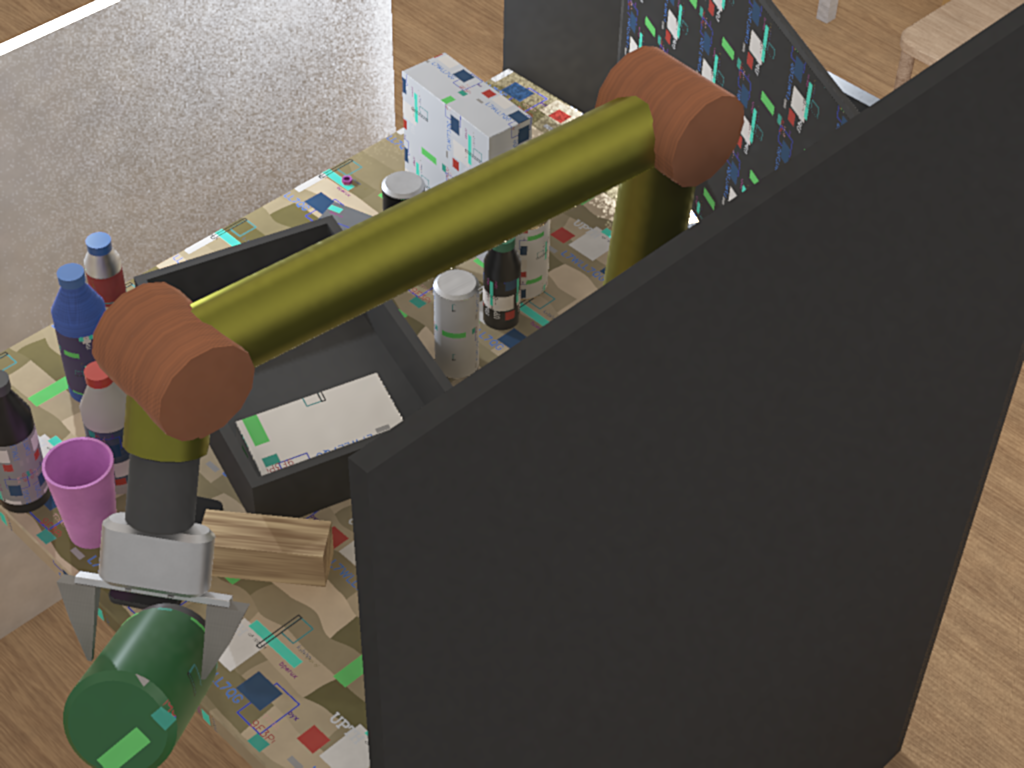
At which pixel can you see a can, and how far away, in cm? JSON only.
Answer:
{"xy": [456, 323], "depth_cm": 202.6}

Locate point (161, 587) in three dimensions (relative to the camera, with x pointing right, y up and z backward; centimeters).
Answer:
(-27.3, -15.9, -136.4)

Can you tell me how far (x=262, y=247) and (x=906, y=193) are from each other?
868 millimetres

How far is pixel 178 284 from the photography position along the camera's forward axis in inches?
83.76

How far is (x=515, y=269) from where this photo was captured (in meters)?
2.10

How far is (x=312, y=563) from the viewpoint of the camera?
6.045 ft

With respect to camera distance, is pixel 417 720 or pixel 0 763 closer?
pixel 417 720

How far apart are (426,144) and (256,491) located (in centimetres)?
56.9

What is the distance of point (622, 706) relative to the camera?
1.76 meters

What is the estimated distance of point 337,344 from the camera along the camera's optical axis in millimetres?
2129

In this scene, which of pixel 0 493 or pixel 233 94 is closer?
pixel 0 493

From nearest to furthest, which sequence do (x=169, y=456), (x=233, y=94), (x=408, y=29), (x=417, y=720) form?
(x=169, y=456), (x=417, y=720), (x=233, y=94), (x=408, y=29)

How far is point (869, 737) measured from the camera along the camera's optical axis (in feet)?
8.35

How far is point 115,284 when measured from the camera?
2132mm

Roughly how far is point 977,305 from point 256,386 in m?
0.83

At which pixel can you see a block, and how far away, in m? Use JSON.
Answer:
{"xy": [270, 548], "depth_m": 1.839}

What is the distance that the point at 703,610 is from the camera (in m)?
1.79

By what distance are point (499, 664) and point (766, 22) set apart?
761 millimetres

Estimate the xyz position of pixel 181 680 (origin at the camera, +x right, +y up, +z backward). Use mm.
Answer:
(-258, -232, -1366)
